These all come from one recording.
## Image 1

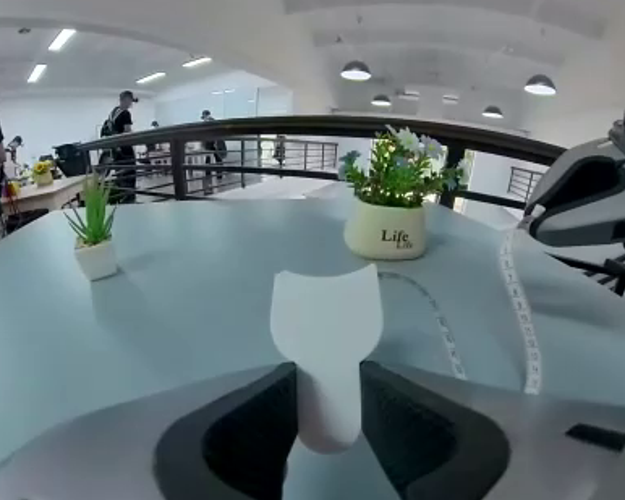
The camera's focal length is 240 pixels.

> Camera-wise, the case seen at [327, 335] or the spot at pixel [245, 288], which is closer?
the case seen at [327, 335]
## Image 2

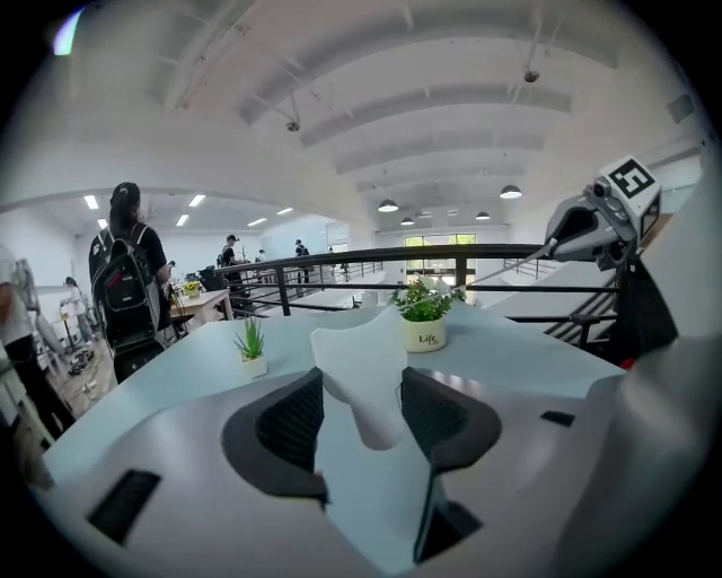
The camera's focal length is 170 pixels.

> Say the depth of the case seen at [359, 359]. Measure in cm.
10.0 centimetres
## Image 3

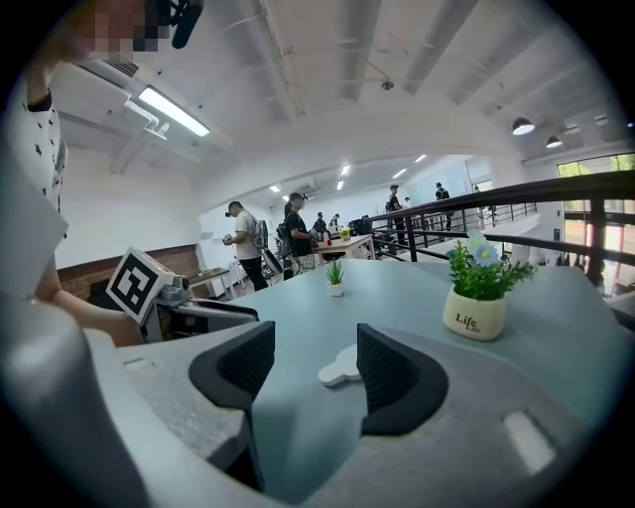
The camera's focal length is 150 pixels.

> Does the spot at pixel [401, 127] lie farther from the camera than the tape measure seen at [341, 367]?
yep
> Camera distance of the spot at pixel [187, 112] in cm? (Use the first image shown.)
471.3 centimetres
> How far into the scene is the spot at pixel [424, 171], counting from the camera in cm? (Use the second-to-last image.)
401.9 centimetres
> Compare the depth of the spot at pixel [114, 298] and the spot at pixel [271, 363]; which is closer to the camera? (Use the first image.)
the spot at pixel [271, 363]
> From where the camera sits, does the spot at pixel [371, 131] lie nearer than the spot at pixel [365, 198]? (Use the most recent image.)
yep
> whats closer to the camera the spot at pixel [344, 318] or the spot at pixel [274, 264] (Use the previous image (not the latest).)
the spot at pixel [344, 318]
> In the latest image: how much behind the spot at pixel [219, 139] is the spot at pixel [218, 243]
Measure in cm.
125.3 centimetres
